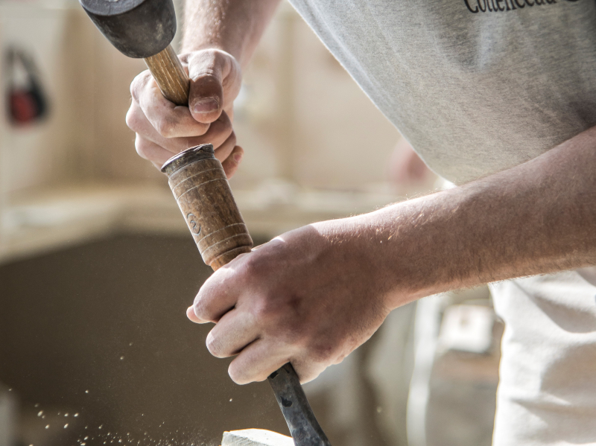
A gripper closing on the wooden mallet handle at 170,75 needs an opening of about 25 mm.
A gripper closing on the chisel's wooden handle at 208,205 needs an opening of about 42 mm.
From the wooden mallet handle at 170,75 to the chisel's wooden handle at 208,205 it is 116 mm.
